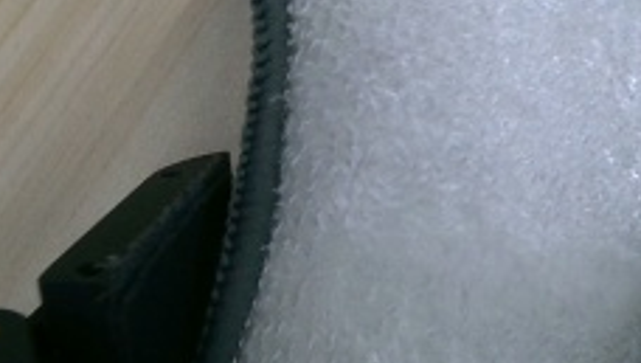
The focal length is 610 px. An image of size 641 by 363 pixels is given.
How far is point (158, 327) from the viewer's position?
0.073m

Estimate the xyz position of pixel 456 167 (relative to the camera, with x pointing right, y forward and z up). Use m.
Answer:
(0.017, 0.075, 0.002)

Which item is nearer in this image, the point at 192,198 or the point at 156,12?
the point at 192,198

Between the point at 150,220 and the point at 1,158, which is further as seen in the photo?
the point at 1,158

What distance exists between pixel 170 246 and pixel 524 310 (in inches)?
1.68

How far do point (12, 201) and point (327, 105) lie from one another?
0.223ft

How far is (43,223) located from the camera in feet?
0.376

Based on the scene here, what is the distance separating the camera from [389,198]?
7.4 cm

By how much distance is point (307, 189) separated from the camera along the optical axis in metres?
0.075

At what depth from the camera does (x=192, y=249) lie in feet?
0.263

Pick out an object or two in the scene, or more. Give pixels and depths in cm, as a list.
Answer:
- insole (496,158): 7.6 cm

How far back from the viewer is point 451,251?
7.3 cm

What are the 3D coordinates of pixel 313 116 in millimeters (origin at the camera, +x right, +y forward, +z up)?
(-1, 77, 8)

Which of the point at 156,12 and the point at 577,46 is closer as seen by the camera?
the point at 577,46

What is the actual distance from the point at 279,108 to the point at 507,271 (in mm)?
35

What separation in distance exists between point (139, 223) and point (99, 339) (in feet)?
0.047

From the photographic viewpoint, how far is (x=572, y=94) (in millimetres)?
80

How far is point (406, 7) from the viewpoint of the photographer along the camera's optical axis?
0.080 metres
